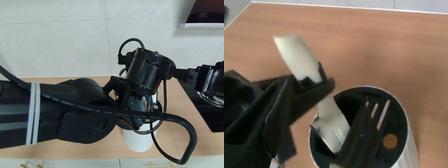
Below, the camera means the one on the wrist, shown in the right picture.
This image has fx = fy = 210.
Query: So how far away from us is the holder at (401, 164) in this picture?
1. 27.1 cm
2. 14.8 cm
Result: 1
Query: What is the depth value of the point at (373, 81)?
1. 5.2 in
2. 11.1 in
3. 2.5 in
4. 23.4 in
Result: 4
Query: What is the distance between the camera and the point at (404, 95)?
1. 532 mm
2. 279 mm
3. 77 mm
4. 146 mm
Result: 1
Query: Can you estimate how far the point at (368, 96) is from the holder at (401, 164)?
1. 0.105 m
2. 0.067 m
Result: 1
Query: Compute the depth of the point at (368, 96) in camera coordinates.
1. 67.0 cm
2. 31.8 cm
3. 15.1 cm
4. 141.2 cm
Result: 2
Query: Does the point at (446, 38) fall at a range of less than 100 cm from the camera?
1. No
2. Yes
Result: 2
